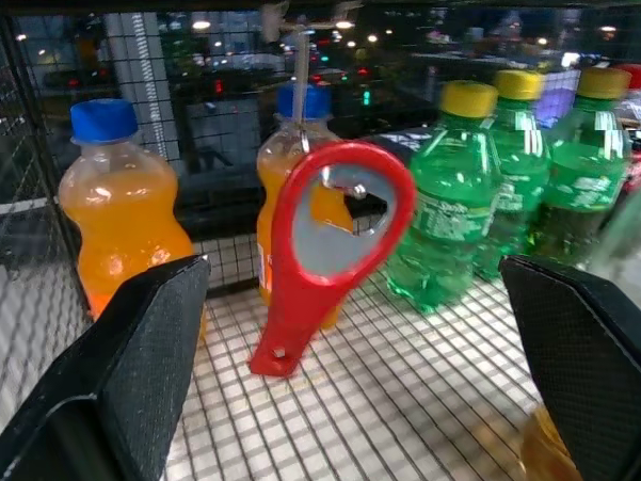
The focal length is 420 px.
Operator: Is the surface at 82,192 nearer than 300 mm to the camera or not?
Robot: yes
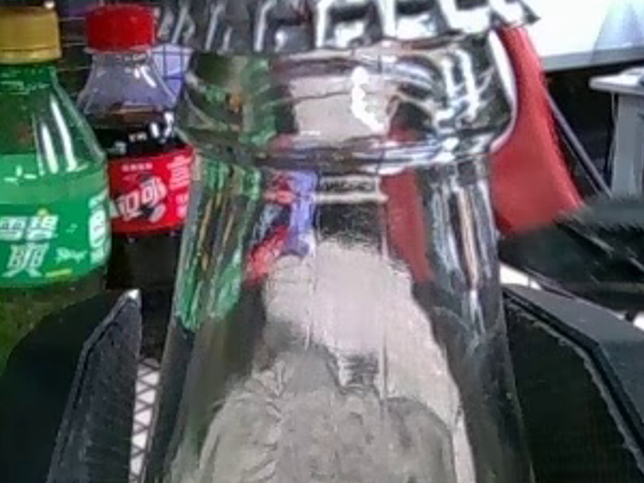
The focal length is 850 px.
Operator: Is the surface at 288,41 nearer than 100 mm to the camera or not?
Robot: yes
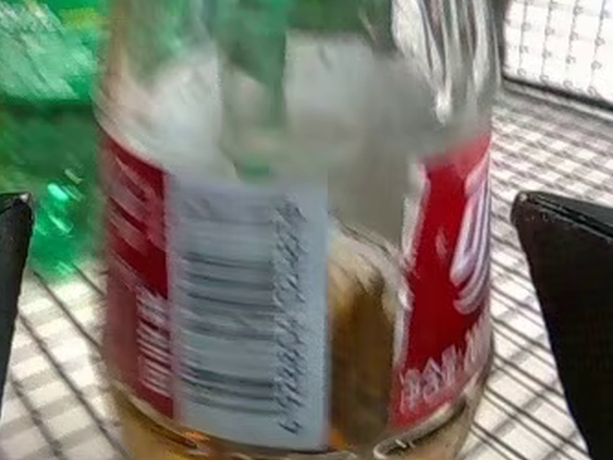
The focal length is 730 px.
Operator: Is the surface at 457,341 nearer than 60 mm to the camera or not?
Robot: no
